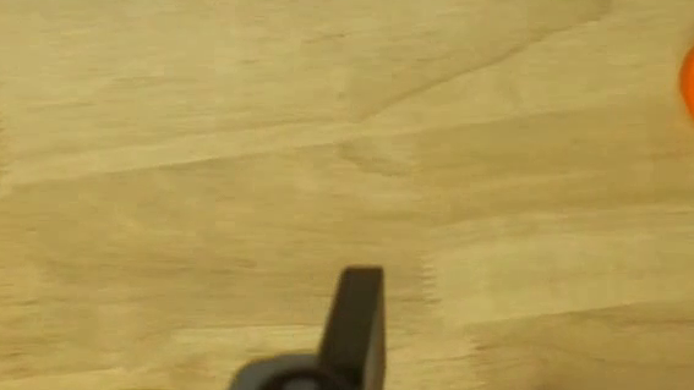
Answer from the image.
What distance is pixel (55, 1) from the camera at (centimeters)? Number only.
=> 35.0
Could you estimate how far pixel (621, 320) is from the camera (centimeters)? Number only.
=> 33.7
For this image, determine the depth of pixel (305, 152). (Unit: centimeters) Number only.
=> 34.5
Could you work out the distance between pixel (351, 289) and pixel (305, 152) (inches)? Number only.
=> 8.0
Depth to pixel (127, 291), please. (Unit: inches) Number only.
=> 14.4
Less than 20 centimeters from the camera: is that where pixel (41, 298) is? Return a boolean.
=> False
